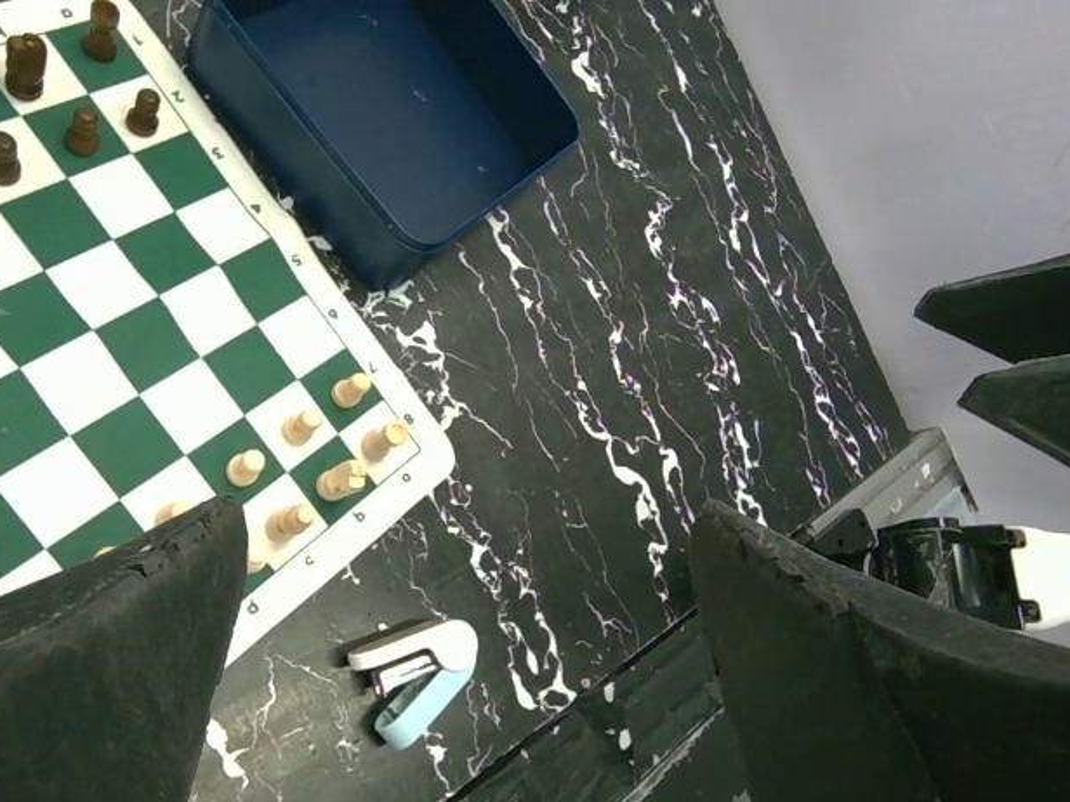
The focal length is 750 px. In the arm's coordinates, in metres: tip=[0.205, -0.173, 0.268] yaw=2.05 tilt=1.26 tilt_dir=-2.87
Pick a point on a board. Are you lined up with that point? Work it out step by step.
Board: pixel (75, 330)
Going straight down, the gripper lands at: (179, 603)
Error right in the image: about -0.064 m
Error up in the image: about 0.124 m
Image right, in the arm's axes = (cos(yaw), sin(yaw)) = (cos(2.05), sin(2.05)) = (-0.461, 0.887)
Image up, in the arm's axes = (-sin(yaw), cos(yaw)) = (-0.887, -0.461)
Move = error right * image right + error up * image up = -0.064 * (-0.461, 0.887) + 0.124 * (-0.887, -0.461) = (-0.080, -0.114) m
Target = tip + move = (0.205, -0.173) + (-0.080, -0.114) = (0.125, -0.287) m
Distance to move = sqrt((-0.080)^2 + (-0.114)^2) = 0.139 m
Lined up (within 0.02 m)? 0.139 >= 0.02, so no
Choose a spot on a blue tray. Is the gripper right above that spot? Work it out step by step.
Blue tray: pixel (391, 103)
Going straight down, the gripper lands at: (179, 603)
Error right in the image: about 0.091 m
Error up in the image: about 0.328 m
Image right, in the arm's axes = (cos(yaw), sin(yaw)) = (cos(2.05), sin(2.05)) = (-0.461, 0.887)
Image up, in the arm's axes = (-sin(yaw), cos(yaw)) = (-0.887, -0.461)
Move = error right * image right + error up * image up = 0.091 * (-0.461, 0.887) + 0.328 * (-0.887, -0.461) = (-0.333, -0.070) m
Target = tip + move = (0.205, -0.173) + (-0.333, -0.070) = (-0.128, -0.243) m
Distance to move = sqrt((-0.333)^2 + (-0.070)^2) = 0.340 m
Lined up (within 0.02 m)? 0.340 >= 0.02, so no
